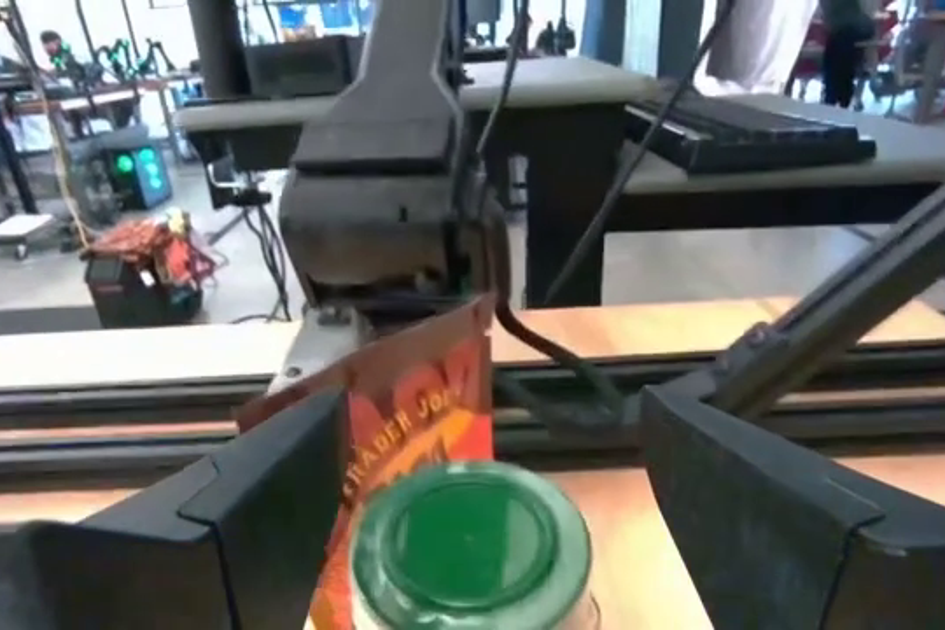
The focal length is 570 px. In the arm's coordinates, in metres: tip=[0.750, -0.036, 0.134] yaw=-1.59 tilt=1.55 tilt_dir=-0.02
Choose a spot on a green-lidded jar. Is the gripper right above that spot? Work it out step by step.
Green-lidded jar: at (468, 538)
Going straight down, the gripper lands at: (495, 471)
Gap right in the picture ≈ -0.007 m
Gap up in the picture ≈ -0.015 m
Picture right, in the arm's axes = (cos(yaw), sin(yaw)) = (cos(-1.59), sin(-1.59)) = (-0.019, -1.000)
Picture up, in the arm's axes = (-sin(yaw), cos(yaw)) = (1.000, -0.019)
Move = gap right × picture right + gap up × picture up = -0.007 × (-0.019, -1.000) + (-0.015) × (1.000, -0.019) = (-0.015, 0.007) m
New position = tip + move = (0.750, -0.036) + (-0.015, 0.007) = (0.735, -0.029) m
Length of the move = √((-0.015)² + 0.007²) = 0.017 m
Lined up (within 0.02 m)? 0.017 < 0.02, so yes
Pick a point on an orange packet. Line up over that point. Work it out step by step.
Orange packet: at (399, 420)
Going straight down, the gripper lands at: (495, 471)
Gap right in the picture ≈ -0.023 m
Gap up in the picture ≈ 0.034 m
Picture right, in the arm's axes = (cos(yaw), sin(yaw)) = (cos(-1.59), sin(-1.59)) = (-0.019, -1.000)
Picture up, in the arm's axes = (-sin(yaw), cos(yaw)) = (1.000, -0.019)
Move = gap right × picture right + gap up × picture up = -0.023 × (-0.019, -1.000) + 0.034 × (1.000, -0.019) = (0.034, 0.022) m
New position = tip + move = (0.750, -0.036) + (0.034, 0.022) = (0.784, -0.014) m
Length of the move = √(0.034² + 0.022²) = 0.040 m
Lined up to begin with (within 0.02 m)? 0.040 ≥ 0.02, so no
